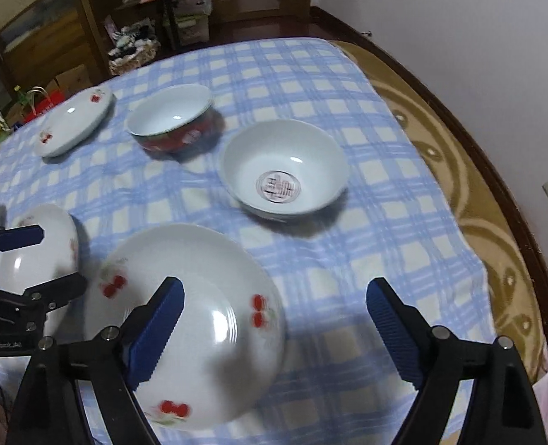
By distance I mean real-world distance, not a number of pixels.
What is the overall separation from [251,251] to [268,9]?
2.131 meters

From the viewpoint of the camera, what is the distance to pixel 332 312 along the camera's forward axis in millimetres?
199

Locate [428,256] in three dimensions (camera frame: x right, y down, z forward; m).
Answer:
(0.153, 0.035, 0.220)

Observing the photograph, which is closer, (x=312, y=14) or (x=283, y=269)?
(x=283, y=269)

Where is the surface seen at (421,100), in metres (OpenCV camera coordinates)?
(0.268, -0.217, 0.366)

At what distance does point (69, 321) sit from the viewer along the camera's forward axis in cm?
20.0

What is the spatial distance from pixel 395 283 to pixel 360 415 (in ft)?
0.419

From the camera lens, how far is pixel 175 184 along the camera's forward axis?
10.08 inches

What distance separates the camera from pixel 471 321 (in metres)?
0.193

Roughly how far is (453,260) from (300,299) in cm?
17.0

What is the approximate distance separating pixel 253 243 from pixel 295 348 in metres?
0.098

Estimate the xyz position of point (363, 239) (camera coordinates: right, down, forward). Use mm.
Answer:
(84, 17, 230)

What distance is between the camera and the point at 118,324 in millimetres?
203

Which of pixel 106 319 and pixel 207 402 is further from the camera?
pixel 106 319

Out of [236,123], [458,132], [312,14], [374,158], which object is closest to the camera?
[374,158]

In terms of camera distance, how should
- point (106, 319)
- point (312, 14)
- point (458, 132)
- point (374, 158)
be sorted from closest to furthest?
point (106, 319), point (374, 158), point (458, 132), point (312, 14)

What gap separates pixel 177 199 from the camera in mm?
253

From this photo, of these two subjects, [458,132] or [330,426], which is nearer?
[330,426]

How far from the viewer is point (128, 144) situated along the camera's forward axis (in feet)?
0.962

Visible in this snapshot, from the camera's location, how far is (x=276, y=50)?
0.399 meters

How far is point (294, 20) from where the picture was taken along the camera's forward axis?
157.7cm

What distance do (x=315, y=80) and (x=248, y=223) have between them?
10.34 inches

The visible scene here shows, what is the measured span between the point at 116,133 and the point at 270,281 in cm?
31.6
